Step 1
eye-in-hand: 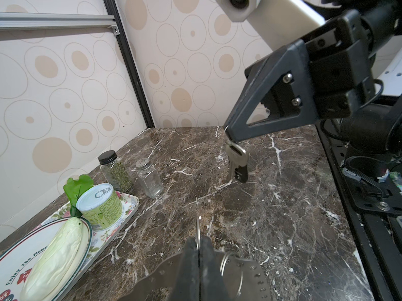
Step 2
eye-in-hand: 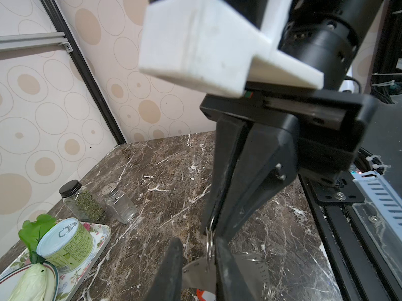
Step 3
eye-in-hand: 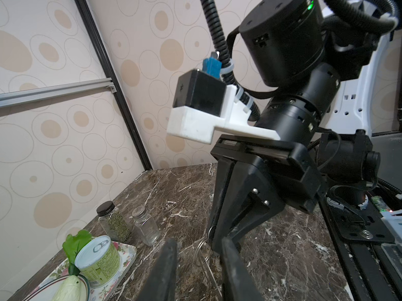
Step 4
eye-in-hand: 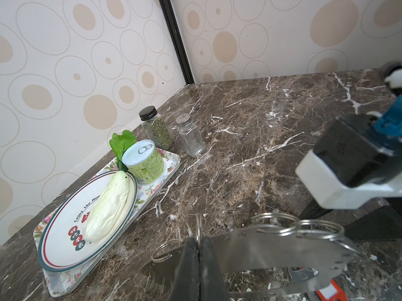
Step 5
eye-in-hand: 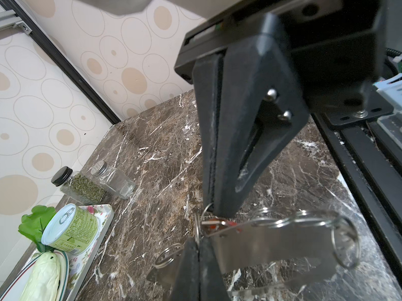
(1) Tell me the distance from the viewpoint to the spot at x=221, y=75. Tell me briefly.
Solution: The spot at x=221, y=75 sits about 3.4 inches away.
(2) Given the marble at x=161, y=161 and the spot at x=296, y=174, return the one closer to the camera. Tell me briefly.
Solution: The spot at x=296, y=174 is closer to the camera.
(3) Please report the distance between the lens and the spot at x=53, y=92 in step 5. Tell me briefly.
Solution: I'd say 24.2 inches.
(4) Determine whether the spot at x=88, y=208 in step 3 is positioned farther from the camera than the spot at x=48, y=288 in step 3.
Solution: yes
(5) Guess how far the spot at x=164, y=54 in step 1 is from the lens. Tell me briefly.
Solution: Around 27.7 inches.
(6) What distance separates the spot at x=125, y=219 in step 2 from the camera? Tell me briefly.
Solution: Roughly 15.3 inches from the viewpoint.
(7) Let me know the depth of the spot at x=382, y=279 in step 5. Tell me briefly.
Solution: The spot at x=382, y=279 in step 5 sits about 5.9 inches away.
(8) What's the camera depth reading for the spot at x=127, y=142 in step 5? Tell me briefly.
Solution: Roughly 22.2 inches from the viewpoint.
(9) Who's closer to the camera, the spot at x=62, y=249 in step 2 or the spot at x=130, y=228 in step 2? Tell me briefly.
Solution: The spot at x=62, y=249 in step 2, by the look of it.
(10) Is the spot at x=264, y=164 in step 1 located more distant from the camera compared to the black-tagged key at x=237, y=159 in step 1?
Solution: yes
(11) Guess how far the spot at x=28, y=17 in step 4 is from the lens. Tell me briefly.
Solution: Maybe 15.6 inches.
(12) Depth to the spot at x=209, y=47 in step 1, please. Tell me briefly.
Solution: It's roughly 24.8 inches from the lens.
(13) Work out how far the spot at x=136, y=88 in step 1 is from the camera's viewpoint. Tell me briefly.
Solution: Its depth is about 31.6 inches.
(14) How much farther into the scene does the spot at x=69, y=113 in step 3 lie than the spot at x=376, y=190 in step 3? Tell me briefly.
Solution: Approximately 9.0 inches.
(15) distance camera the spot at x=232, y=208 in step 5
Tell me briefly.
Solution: Its depth is about 3.8 inches.
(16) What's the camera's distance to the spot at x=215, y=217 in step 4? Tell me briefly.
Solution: Its depth is about 10.8 inches.
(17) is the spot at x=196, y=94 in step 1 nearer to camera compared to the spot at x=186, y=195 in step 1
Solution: no
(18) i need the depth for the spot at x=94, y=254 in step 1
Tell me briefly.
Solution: About 12.6 inches from the camera.
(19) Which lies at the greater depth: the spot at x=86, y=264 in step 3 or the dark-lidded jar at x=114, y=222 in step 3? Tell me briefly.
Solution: The dark-lidded jar at x=114, y=222 in step 3, I'd say.
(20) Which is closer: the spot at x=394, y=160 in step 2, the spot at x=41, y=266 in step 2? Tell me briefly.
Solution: Should be the spot at x=41, y=266 in step 2.
